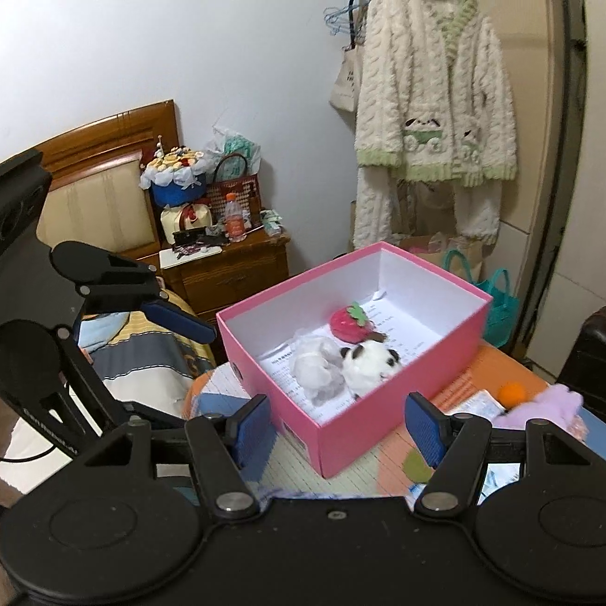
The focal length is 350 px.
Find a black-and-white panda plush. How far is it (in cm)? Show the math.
Position in the image: (371, 365)
Edge pixels: (344, 379), (389, 348)
Apparent size = √((389 - 344)² + (379 - 348)²) = 55 px
Actual size ≈ 6.2 cm
Distance = focal length · actual size / apparent size = 350 · 6.2 / 55 = 39.5 cm
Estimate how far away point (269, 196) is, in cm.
144.1
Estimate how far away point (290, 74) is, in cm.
114.7
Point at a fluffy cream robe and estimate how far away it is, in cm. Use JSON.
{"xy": [435, 107], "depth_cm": 80.7}
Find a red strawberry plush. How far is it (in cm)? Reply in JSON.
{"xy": [350, 322], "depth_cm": 49.5}
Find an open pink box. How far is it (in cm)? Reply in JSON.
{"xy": [391, 406], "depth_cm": 34.9}
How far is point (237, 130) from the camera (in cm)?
121.1
